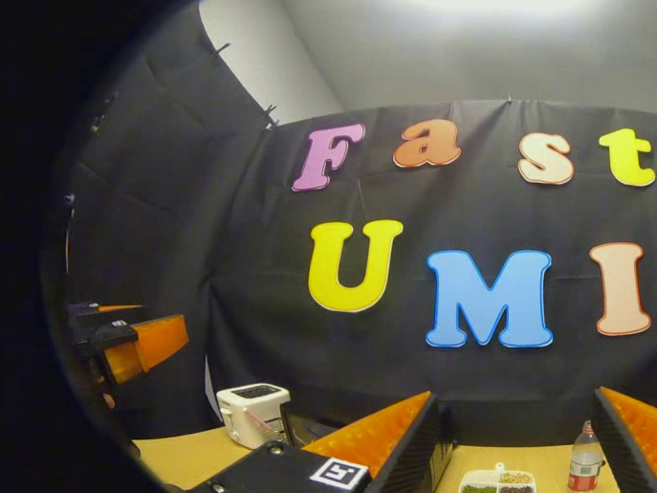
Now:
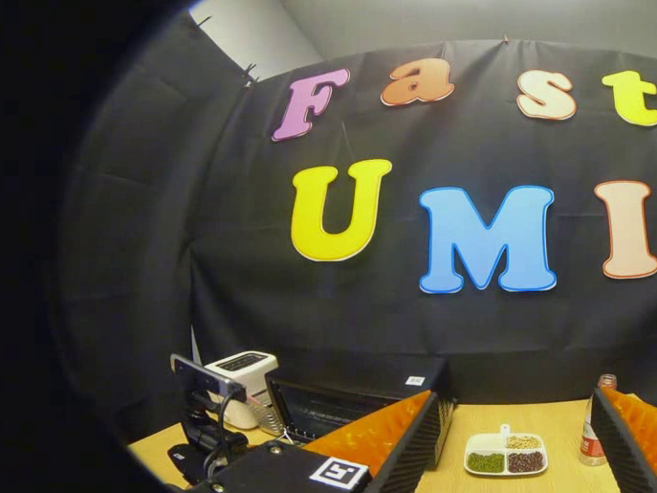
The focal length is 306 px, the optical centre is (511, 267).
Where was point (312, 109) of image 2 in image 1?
[329, 163]
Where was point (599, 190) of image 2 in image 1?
[594, 252]
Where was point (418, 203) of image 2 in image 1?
[426, 264]
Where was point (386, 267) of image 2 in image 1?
[396, 321]
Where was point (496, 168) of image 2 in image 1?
[498, 233]
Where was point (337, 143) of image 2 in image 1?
[353, 200]
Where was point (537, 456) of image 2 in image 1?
[528, 489]
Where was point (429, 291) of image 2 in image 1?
[435, 344]
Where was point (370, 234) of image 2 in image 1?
[382, 290]
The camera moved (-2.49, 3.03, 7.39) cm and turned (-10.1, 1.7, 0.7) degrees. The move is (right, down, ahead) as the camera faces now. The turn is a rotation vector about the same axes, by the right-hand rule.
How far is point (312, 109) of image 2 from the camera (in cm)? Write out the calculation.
Match in image 1: (329, 163)
Lens distortion: too large to triangulate
Depth by eye ~ 72.5 cm
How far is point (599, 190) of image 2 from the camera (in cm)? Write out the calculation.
Match in image 1: (594, 252)
Lens distortion: too large to triangulate
Depth by eye ~ 77.2 cm
